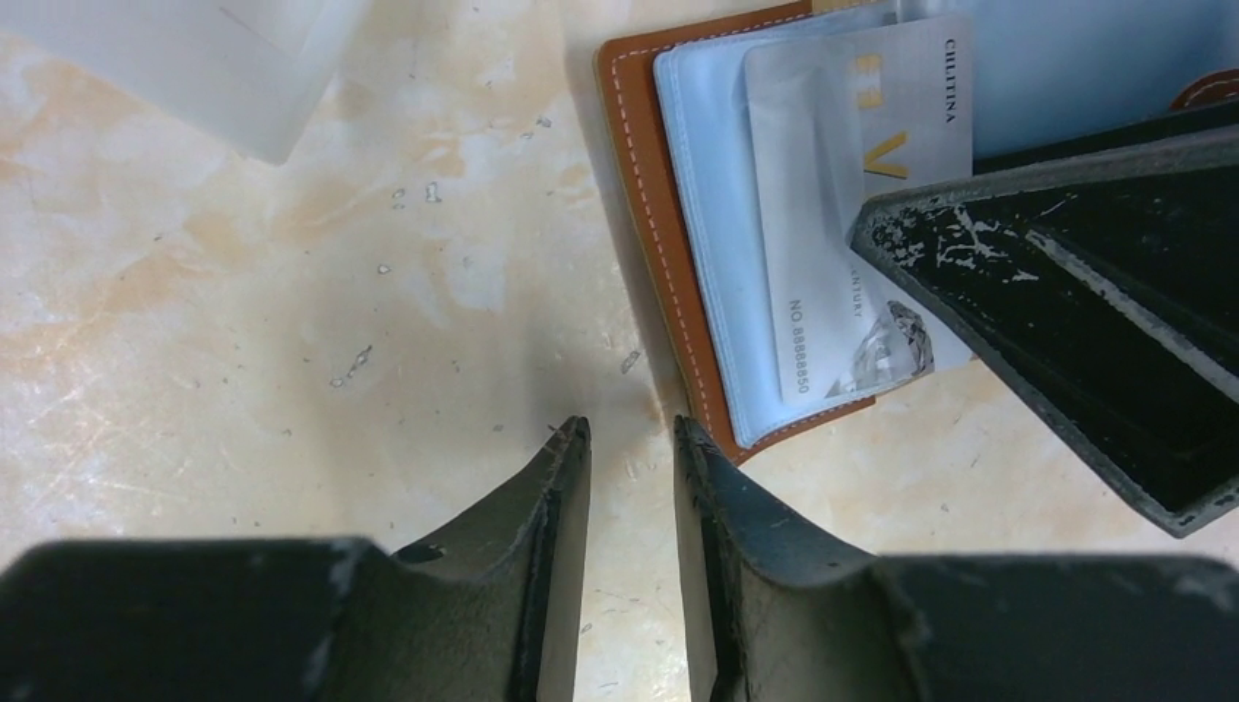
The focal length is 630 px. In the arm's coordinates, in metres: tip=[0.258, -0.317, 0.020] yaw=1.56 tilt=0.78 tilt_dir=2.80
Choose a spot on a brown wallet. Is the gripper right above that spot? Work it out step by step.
Brown wallet: pixel (626, 54)
Spot straight below the gripper: (620, 424)
Offset right in the image ≈ -0.002 m
Offset up in the image ≈ 0.084 m
Image right, in the arm's axes = (cos(yaw), sin(yaw)) = (cos(1.56), sin(1.56)) = (0.011, 1.000)
Image up, in the arm's axes = (-sin(yaw), cos(yaw)) = (-1.000, 0.011)
Move = offset right × image right + offset up × image up = -0.002 × (0.011, 1.000) + 0.084 × (-1.000, 0.011) = (-0.084, -0.001) m
Goal = tip + move = (0.258, -0.317) + (-0.084, -0.001) = (0.174, -0.318) m
Length of the move = √((-0.084)² + (-0.001)²) = 0.084 m
Lined up (within 0.02 m)? 0.084 ≥ 0.02, so no
